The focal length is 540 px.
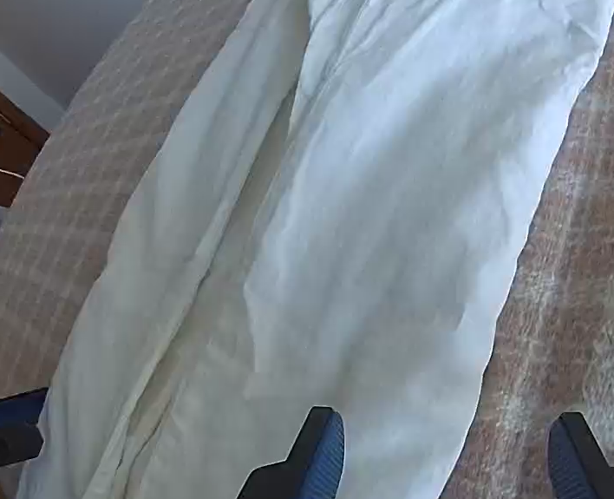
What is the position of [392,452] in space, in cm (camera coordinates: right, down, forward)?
(2.2, 5.6, 13.8)

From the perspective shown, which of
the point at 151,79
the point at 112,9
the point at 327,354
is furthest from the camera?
the point at 112,9

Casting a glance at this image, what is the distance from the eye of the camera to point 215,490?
0.167m

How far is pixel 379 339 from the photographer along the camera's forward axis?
16.3 centimetres

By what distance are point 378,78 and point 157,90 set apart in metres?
0.268

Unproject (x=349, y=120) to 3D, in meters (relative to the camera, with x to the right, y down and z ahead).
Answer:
(0.015, -0.050, 0.202)

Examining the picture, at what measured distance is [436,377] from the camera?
0.477 feet

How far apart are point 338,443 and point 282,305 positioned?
0.246 ft

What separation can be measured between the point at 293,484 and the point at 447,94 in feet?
0.492

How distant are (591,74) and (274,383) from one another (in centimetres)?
16.1

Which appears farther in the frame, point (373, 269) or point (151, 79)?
point (151, 79)

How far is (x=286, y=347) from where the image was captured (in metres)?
0.179

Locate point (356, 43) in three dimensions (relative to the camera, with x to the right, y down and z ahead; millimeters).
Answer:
(18, -88, 218)

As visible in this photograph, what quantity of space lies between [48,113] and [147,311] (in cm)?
178.7

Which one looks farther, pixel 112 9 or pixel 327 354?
pixel 112 9

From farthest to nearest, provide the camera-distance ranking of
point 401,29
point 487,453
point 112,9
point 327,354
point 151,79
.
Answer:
point 112,9, point 151,79, point 401,29, point 327,354, point 487,453

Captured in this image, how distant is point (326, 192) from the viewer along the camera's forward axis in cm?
19.5

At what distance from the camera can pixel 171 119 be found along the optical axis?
0.363 metres

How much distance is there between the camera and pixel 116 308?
0.256m

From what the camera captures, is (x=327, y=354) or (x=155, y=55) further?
(x=155, y=55)

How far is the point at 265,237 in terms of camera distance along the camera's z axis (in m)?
0.200

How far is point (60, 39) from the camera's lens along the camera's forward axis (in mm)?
1310

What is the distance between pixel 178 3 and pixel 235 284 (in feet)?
1.505
